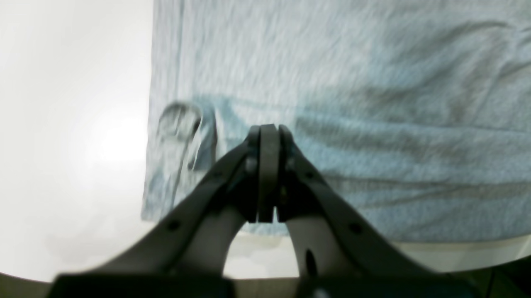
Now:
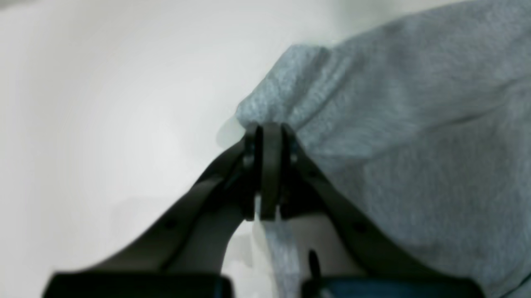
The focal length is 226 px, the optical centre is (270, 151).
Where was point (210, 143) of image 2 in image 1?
out of view
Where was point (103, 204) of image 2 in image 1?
out of view
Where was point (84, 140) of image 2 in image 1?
out of view
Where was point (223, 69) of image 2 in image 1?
out of view
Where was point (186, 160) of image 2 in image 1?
out of view
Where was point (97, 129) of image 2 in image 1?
out of view
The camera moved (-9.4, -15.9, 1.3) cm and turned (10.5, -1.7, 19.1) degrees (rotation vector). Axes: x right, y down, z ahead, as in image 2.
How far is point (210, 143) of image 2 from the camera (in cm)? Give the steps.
Same point in image 1: out of view, so can't triangulate
Depth: about 18.5 cm
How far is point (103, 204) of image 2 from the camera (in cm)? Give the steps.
Same point in image 1: out of view, so can't triangulate
Depth: about 18.3 cm
